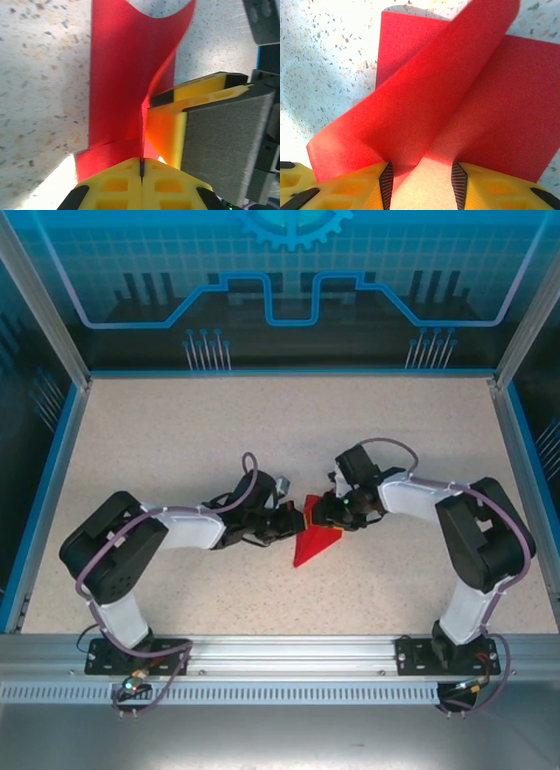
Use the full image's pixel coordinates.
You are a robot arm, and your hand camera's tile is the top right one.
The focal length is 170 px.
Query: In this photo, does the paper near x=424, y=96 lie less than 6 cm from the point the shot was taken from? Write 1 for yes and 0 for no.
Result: 0
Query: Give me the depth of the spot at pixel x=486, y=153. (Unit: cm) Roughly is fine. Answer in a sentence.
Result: Seen from the camera, the spot at pixel x=486, y=153 lies at a depth of 8 cm.
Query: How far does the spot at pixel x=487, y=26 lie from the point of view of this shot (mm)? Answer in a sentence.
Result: From the viewpoint of this photo, the spot at pixel x=487, y=26 is 63 mm away.
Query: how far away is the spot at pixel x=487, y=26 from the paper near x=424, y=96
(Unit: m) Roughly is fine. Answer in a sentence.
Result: Between the paper near x=424, y=96 and the spot at pixel x=487, y=26, the distance is 0.04 m.
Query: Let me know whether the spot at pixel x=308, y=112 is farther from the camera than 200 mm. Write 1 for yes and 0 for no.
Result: 0
